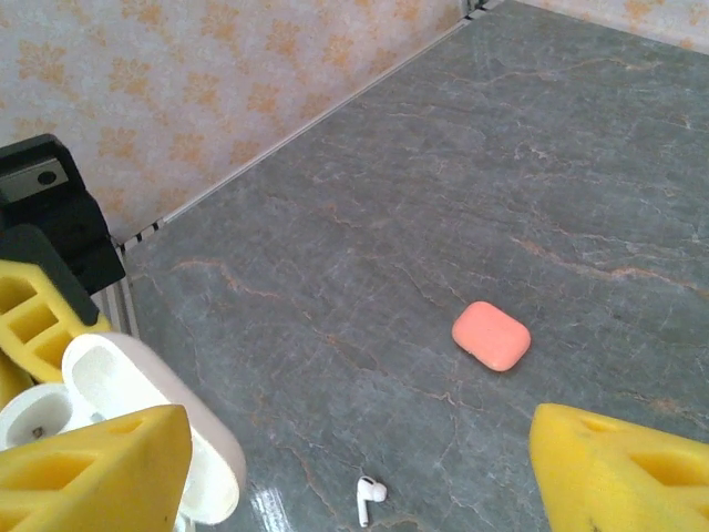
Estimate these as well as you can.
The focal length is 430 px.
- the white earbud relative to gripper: 0.8 cm to the right, 22.4 cm down and 14.8 cm forward
